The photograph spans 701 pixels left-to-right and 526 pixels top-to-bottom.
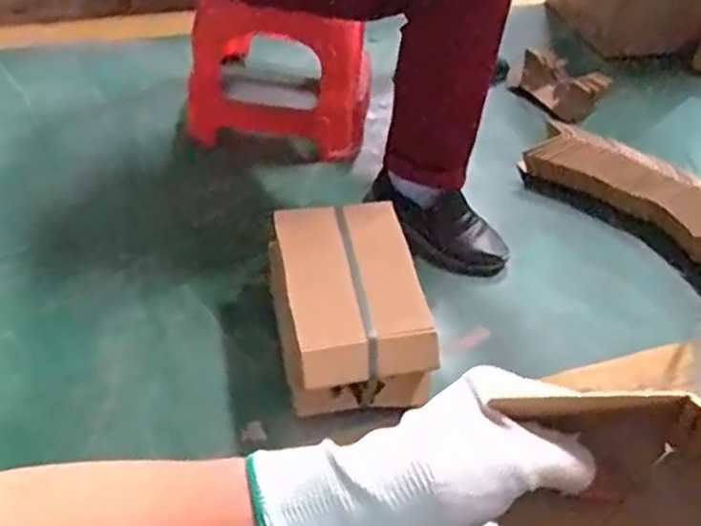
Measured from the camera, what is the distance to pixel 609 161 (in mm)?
1210

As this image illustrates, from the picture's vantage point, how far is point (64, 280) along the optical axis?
0.98 meters

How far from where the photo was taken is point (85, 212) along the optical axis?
1085mm

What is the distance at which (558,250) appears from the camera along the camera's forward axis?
1139mm

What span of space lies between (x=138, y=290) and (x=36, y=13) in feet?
2.78

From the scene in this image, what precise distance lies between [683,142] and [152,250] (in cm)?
104.9

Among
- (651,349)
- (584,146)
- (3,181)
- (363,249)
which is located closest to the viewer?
(363,249)

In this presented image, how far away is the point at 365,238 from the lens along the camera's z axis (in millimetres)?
910

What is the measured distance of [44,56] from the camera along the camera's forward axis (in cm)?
141.0

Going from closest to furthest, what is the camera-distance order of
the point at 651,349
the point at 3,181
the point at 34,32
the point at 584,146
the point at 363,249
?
the point at 363,249
the point at 651,349
the point at 3,181
the point at 584,146
the point at 34,32

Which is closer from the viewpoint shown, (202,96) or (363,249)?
(363,249)

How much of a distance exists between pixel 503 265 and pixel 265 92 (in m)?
0.65

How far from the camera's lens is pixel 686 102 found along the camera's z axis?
4.937 ft

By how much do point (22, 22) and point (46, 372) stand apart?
93.3cm

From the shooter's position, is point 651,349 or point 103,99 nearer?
point 651,349

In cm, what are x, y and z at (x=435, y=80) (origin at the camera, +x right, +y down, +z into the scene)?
(12.1, -25.7, 100.2)

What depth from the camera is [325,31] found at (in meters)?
1.11

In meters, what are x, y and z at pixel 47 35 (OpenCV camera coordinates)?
(-0.638, -0.477, 1.492)

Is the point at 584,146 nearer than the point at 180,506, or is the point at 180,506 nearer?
the point at 180,506

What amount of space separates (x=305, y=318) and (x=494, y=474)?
20.86 inches

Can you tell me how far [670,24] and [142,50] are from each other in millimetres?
1154

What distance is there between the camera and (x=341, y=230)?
0.91 m

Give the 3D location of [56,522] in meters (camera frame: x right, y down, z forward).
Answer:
(-0.111, 0.098, 0.267)
